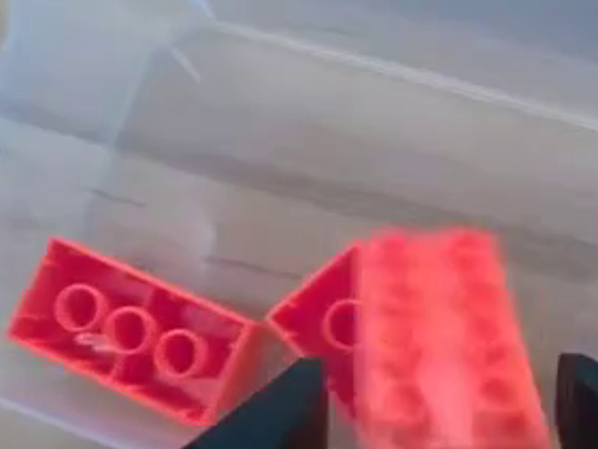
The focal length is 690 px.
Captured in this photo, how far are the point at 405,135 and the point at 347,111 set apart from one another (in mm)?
21

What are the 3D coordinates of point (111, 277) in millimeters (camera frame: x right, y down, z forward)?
(-53, 16, 206)

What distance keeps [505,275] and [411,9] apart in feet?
0.313

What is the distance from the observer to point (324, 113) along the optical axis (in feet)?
0.753

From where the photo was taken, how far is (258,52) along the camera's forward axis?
0.792 feet

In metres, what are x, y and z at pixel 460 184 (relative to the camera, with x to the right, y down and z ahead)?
(0.051, -0.013, 0.213)

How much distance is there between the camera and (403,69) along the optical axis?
0.747 feet

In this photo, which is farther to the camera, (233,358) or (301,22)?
(301,22)

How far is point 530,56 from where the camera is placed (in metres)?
0.219

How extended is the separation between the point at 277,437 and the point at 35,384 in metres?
0.177

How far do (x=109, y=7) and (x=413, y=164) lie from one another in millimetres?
126

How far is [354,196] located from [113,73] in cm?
9.8

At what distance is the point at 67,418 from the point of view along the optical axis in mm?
225

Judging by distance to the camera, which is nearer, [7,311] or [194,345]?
[194,345]

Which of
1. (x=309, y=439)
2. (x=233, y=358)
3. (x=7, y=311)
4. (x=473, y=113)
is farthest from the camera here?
(x=7, y=311)

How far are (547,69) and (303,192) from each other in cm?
8.8

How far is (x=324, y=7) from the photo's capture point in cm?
24.0

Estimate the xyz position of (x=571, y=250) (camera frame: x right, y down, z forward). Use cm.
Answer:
(8.3, 0.8, 20.2)

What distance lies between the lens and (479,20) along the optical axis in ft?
0.741

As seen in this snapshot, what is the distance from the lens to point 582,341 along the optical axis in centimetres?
19.5

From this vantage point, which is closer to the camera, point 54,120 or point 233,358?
point 233,358

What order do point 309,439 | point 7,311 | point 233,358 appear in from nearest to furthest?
point 309,439
point 233,358
point 7,311

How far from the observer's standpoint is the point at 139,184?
23.7 cm
